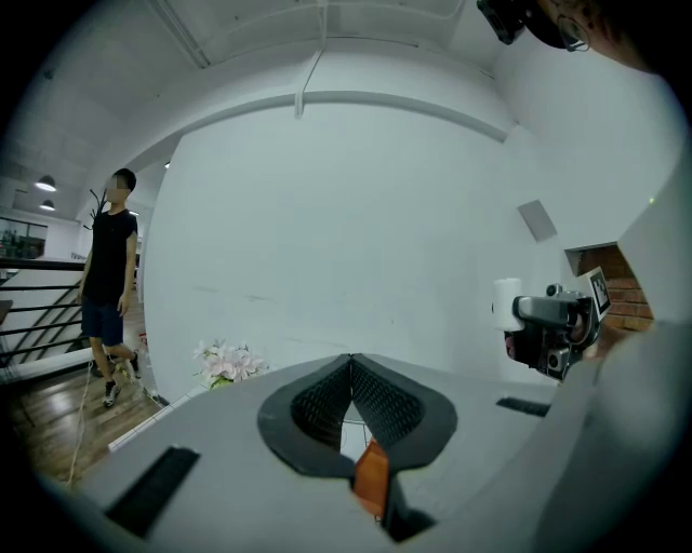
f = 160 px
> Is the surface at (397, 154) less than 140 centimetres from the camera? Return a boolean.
True
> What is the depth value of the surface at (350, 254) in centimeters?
Around 63.3 centimetres
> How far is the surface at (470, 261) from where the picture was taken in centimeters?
Around 62.0 centimetres
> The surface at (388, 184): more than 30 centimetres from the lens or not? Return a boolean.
True
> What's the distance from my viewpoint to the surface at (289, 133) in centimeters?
Around 65.3 centimetres
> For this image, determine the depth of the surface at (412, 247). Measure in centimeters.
Around 62.7 centimetres
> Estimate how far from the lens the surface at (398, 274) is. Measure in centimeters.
Around 62.6 centimetres
